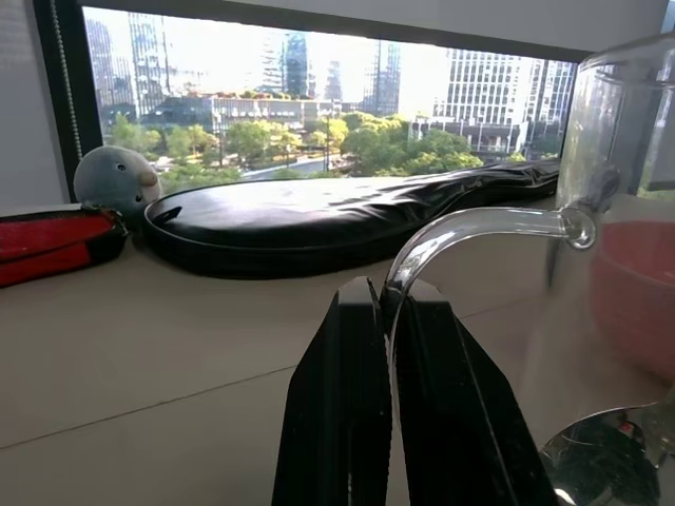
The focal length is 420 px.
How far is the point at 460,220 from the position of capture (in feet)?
0.290

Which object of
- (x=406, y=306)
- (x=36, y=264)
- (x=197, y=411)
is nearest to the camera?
(x=406, y=306)

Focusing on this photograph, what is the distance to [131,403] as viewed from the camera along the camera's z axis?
158mm

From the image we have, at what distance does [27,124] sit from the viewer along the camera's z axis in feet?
1.708

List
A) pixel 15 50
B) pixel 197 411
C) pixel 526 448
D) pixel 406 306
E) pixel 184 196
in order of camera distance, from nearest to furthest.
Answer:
1. pixel 526 448
2. pixel 406 306
3. pixel 197 411
4. pixel 184 196
5. pixel 15 50

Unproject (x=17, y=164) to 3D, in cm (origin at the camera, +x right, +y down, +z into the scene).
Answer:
(-41.3, -11.2, 52.0)

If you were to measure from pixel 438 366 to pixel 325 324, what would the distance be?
22 millimetres

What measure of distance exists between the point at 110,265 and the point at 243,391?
0.189 metres

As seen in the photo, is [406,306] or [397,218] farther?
[397,218]

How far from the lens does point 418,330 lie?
2.84 inches

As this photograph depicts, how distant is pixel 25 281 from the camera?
0.825 ft

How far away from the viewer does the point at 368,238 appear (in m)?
0.301

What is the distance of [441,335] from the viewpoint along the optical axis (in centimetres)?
7.1

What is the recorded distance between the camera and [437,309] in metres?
0.077

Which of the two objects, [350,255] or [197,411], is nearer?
[197,411]

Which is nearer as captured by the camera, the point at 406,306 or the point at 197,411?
the point at 406,306

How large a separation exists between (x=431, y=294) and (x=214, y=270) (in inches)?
8.46

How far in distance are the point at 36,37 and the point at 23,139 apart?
0.129m

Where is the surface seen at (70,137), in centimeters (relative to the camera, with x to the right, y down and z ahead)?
(-36.1, -15.4, 54.5)

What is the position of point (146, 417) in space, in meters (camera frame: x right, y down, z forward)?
(-0.072, 0.061, 0.151)

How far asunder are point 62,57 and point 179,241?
0.431 m

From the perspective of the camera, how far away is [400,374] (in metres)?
0.079

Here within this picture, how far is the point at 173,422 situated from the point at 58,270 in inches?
6.72
